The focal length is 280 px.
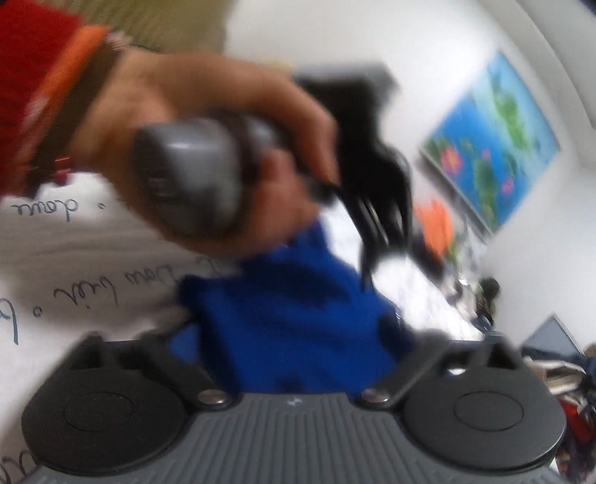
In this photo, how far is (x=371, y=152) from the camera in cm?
17.0

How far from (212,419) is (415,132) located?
2.401 metres

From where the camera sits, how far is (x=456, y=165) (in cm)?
205.4

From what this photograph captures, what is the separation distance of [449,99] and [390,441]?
2.541m

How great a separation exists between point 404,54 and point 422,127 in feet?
2.104

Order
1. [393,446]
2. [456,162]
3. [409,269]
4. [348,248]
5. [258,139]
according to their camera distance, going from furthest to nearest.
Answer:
[456,162] > [409,269] > [348,248] > [258,139] > [393,446]

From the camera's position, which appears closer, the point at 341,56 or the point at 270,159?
the point at 270,159

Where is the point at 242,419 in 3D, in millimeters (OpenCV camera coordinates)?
(-11, 34, 49)

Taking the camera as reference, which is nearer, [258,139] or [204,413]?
[204,413]

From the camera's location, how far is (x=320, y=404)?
54 millimetres

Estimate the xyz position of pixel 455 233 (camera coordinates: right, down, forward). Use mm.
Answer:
(1514, -160, 2313)

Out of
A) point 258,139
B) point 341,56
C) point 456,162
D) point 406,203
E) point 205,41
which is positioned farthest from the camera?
point 456,162

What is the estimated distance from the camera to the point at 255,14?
160.9 centimetres

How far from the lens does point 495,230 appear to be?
226.1 cm

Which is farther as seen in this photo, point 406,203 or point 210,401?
point 406,203

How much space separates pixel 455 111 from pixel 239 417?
2567 millimetres

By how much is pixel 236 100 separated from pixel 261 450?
0.410 ft

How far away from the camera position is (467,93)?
5.794 feet

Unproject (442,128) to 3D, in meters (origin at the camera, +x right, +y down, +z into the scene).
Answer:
(1.232, -1.021, 1.936)

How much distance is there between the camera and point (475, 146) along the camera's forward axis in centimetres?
195.7

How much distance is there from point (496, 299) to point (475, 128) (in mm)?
1759

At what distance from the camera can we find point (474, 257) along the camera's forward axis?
7.298 feet

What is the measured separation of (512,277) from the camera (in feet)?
7.523
